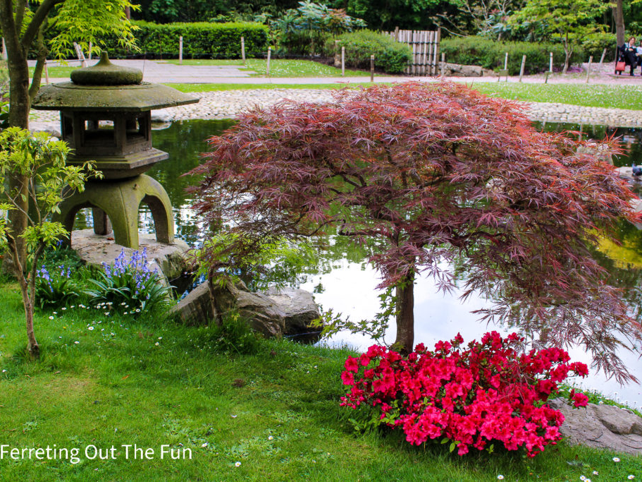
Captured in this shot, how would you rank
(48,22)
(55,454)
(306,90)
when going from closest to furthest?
(55,454) < (48,22) < (306,90)

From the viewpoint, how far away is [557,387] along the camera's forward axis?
429cm

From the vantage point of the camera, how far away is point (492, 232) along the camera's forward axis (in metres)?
4.23

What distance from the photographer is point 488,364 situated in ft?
13.7

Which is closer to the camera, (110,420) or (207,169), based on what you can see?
(110,420)

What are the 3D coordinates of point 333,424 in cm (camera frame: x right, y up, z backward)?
(9, -128, -415)

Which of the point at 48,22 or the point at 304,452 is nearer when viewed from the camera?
the point at 304,452

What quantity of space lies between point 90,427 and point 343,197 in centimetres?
222

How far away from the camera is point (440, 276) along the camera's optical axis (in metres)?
3.56

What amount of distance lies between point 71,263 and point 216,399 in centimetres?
325

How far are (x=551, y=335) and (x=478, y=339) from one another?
3.21 m

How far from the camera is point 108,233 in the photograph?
819 cm

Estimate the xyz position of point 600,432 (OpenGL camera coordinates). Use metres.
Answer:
(2.01, -1.37, -4.26)

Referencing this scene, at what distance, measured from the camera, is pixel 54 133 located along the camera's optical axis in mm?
14112

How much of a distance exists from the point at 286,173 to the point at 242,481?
194cm

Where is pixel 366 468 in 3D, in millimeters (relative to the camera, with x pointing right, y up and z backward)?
(272, -1372, -3581)

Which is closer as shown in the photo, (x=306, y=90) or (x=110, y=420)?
(x=110, y=420)

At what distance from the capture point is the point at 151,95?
687 centimetres

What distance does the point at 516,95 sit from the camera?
2268cm

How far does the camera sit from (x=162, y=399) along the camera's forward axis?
4.22 metres

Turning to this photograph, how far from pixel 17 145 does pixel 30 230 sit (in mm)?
615

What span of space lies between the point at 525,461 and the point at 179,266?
5.31m

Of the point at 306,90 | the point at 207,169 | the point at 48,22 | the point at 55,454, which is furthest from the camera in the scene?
the point at 306,90
